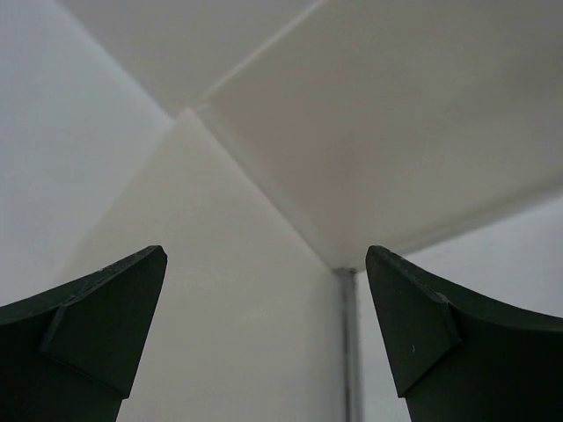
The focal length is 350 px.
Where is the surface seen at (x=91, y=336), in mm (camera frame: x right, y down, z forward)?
(-49, 31, 86)

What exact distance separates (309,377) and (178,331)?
0.315 meters

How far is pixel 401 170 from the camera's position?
69.4 centimetres

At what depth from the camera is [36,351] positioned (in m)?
0.067

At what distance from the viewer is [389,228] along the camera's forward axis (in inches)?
31.41

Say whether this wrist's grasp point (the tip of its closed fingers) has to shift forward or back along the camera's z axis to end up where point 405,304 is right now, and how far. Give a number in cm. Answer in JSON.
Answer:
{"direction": "back", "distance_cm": 4.1}

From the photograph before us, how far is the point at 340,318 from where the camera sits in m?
0.850

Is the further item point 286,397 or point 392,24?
point 286,397

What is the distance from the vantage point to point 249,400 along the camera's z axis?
0.506 m

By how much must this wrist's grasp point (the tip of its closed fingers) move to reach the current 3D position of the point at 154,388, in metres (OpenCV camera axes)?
(-0.143, 0.183, 0.244)

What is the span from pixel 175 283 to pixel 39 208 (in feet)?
0.621

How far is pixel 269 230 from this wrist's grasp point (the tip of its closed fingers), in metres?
0.601

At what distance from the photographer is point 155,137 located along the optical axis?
61.4 centimetres

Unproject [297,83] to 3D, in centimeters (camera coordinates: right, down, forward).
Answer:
(2.5, -23.5, 60.7)

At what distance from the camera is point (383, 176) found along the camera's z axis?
27.94 inches

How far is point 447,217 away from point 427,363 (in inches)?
29.06

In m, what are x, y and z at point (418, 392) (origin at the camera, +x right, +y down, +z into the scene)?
(0.039, 0.051, 0.099)

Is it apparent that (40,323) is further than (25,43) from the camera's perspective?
No

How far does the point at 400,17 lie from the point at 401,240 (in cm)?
47.9

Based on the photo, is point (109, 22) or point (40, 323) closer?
point (40, 323)

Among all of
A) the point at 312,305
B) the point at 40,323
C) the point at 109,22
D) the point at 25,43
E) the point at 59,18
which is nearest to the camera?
the point at 40,323

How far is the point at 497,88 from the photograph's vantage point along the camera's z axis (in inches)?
22.32

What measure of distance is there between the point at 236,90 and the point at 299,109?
12.2cm

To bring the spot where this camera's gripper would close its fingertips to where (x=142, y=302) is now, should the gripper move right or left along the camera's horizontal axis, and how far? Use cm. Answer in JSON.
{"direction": "left", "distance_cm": 4.4}

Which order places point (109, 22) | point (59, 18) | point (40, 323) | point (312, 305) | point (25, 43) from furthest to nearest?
1. point (312, 305)
2. point (109, 22)
3. point (59, 18)
4. point (25, 43)
5. point (40, 323)

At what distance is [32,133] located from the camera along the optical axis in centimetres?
43.6

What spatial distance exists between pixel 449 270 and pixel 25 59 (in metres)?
0.799
